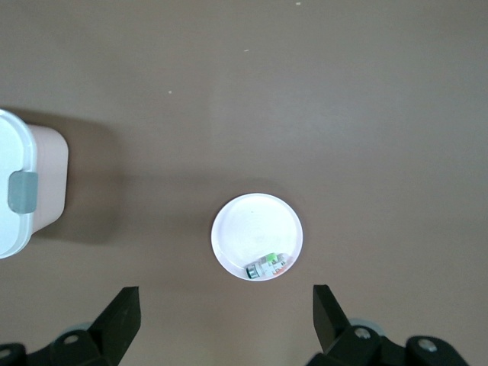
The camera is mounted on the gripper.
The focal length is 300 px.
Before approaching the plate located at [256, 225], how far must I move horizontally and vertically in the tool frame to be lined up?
right by 3.7cm and down by 7.6cm

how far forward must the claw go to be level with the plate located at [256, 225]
44.0cm

